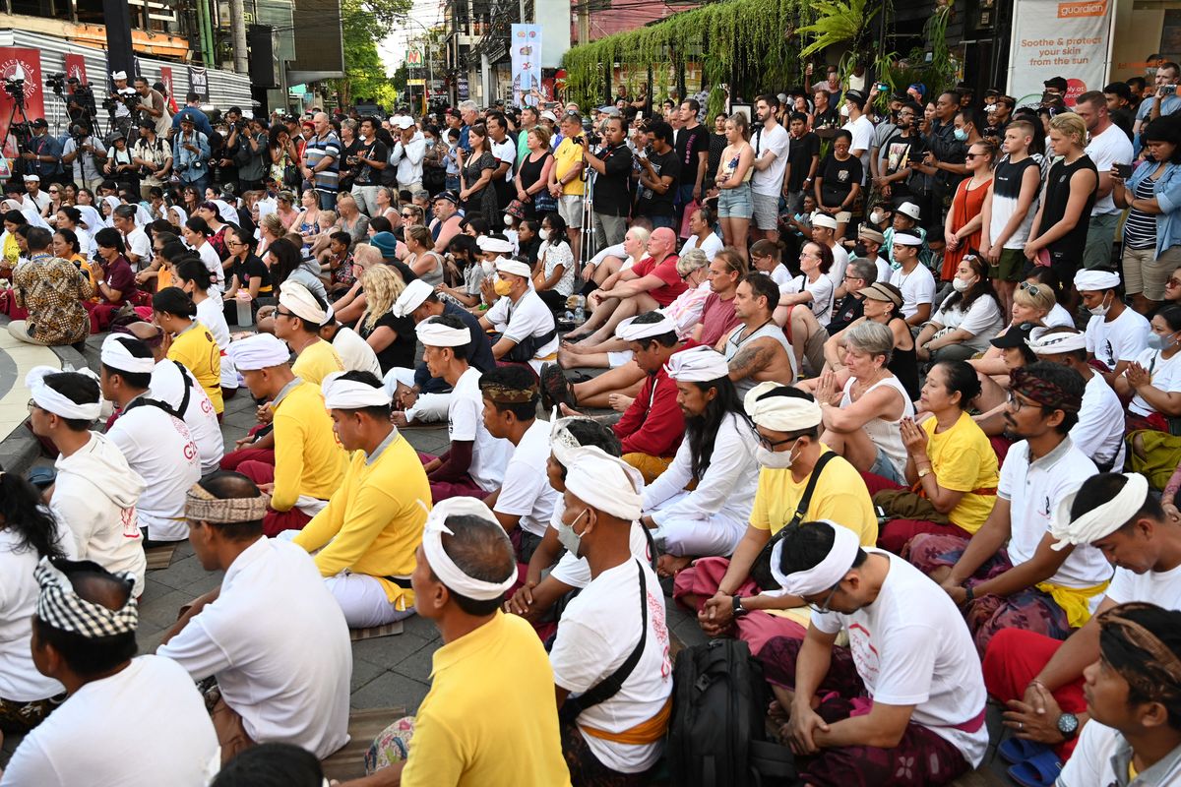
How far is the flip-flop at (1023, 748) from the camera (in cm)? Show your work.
Edge pixels: (998, 754), (1054, 750)
Actual size: about 20.0 cm
Size in pixels = sqrt((1054 - 998)^2 + (754 - 750)^2) = 56 px
Focal length: about 990 px
Depth = focal length * actual size / size in pixels = 990 * 20.0 / 56 = 353.6 cm
